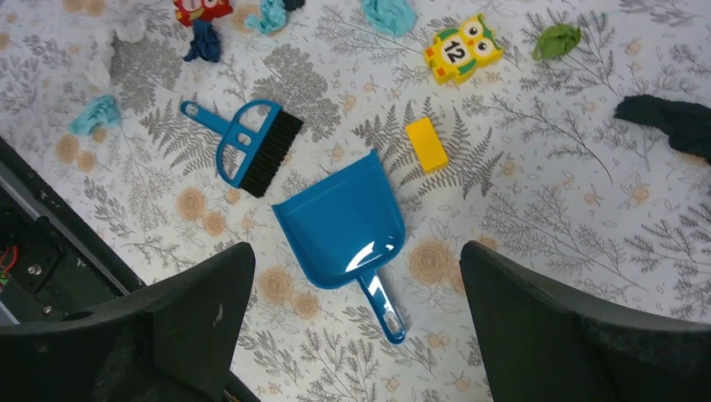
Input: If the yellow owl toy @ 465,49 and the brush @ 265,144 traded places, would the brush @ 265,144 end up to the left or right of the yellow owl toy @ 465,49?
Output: right
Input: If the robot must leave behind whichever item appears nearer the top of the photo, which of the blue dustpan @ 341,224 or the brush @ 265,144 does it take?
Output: the blue dustpan
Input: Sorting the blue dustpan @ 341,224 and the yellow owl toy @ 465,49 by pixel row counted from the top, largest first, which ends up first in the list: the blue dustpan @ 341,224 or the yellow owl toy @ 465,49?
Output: the blue dustpan
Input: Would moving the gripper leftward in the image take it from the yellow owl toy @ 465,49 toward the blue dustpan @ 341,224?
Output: yes
